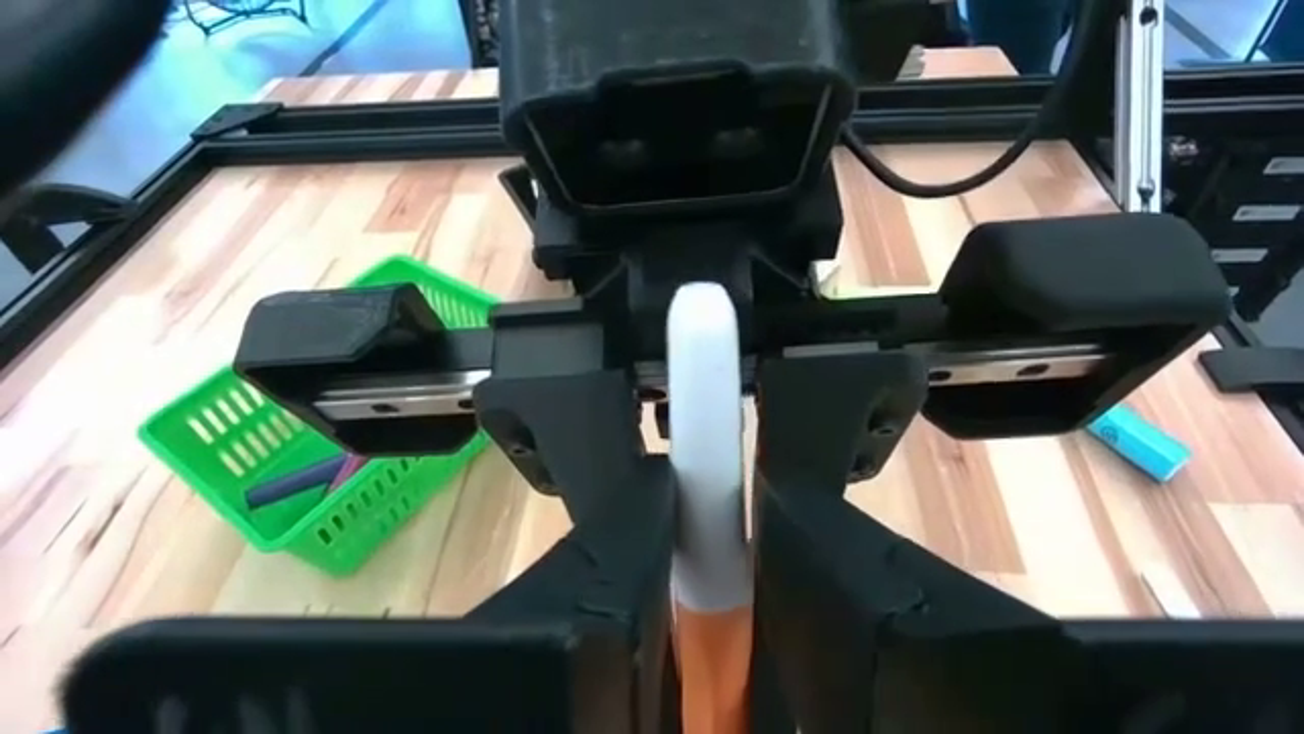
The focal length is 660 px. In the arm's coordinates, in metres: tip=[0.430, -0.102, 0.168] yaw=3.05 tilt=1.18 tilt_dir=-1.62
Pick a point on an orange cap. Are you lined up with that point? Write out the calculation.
Orange cap: at (714, 669)
Where the gripper would land, going straight down: (717, 488)
Error right in the image ≈ -0.003 m
Error up in the image ≈ -0.023 m
Image right, in the arm's axes = (cos(yaw), sin(yaw)) = (cos(3.05), sin(3.05)) = (-0.996, 0.091)
Image up, in the arm's axes = (-sin(yaw), cos(yaw)) = (-0.091, -0.996)
Move = error right × image right + error up × image up = -0.003 × (-0.996, 0.091) + (-0.023) × (-0.091, -0.996) = (0.005, 0.023) m
Target = tip + move = (0.430, -0.102) + (0.005, 0.023) = (0.435, -0.079) m
Distance to move = √(0.005² + 0.023²) = 0.024 m
Lined up (within 0.02 m)? 0.024 ≥ 0.02, so no
